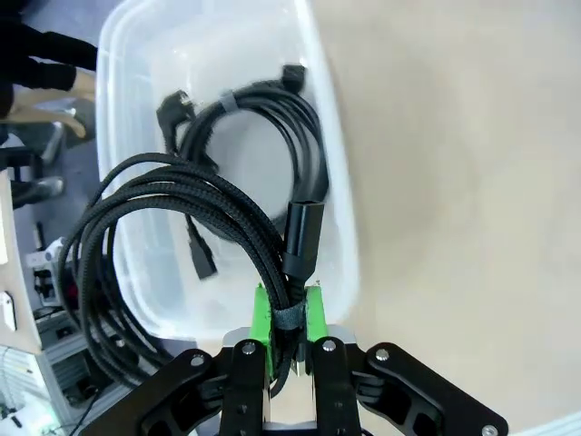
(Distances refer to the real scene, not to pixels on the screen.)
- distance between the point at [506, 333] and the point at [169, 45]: 50.6 centimetres
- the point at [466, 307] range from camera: 30.3 centimetres
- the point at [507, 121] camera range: 27.5 centimetres
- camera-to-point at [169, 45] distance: 33.4 centimetres
